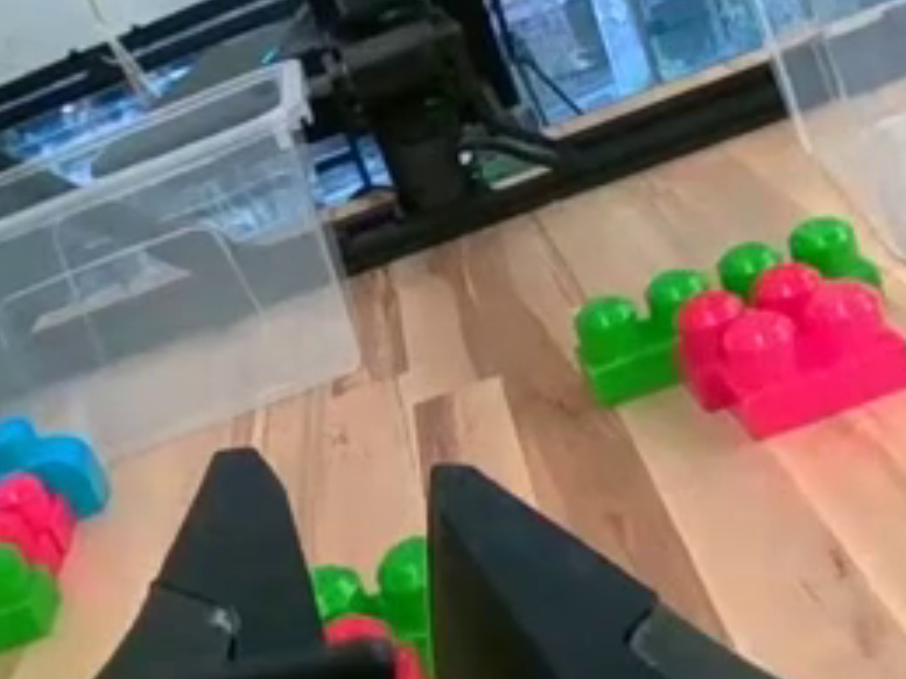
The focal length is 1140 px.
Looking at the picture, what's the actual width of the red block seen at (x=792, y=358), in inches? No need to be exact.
3in.
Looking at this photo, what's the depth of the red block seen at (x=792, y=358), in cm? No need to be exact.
42cm.
